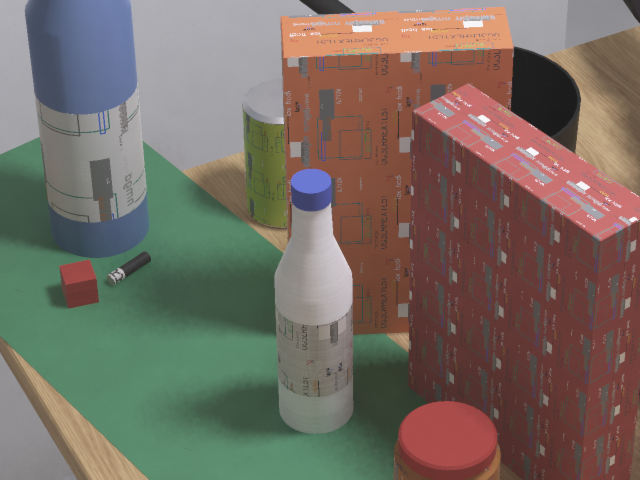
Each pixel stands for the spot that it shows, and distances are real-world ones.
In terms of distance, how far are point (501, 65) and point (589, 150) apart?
1.258 ft

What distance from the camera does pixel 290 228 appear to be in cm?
173.6

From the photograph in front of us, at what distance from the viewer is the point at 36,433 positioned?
255.4 centimetres

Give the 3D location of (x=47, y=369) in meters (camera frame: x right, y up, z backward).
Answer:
(-0.226, -0.107, -1.785)

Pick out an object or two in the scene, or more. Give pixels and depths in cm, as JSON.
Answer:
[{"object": "bottle", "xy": [314, 314], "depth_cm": 164.1}, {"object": "cube", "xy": [79, 284], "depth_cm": 183.2}]

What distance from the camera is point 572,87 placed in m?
1.93

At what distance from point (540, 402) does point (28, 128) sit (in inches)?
34.16

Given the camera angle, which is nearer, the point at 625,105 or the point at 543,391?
the point at 543,391

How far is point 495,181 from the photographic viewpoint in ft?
5.04

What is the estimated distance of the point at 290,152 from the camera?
1.69 metres

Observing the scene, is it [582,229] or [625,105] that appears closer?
[582,229]

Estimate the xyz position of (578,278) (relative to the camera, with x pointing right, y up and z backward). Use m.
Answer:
(0.180, -0.027, -1.504)

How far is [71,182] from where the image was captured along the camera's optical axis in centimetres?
184.8

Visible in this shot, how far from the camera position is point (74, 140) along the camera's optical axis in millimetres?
1817

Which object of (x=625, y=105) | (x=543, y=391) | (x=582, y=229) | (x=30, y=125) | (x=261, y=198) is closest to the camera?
(x=582, y=229)

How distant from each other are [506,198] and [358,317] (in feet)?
0.98

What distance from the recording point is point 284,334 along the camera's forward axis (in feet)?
5.47

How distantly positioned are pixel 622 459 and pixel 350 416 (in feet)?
0.75
